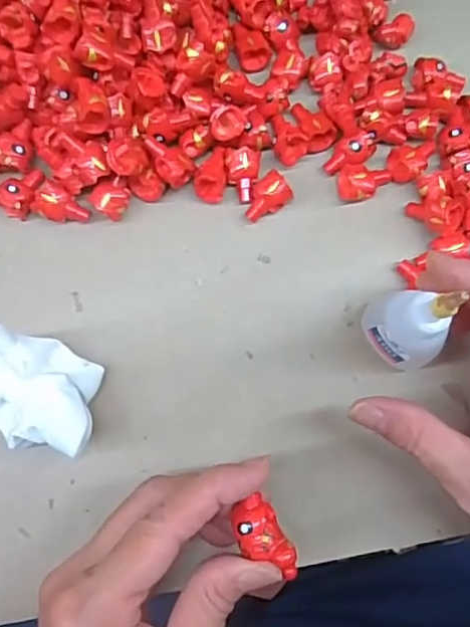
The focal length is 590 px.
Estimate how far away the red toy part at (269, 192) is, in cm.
28.6
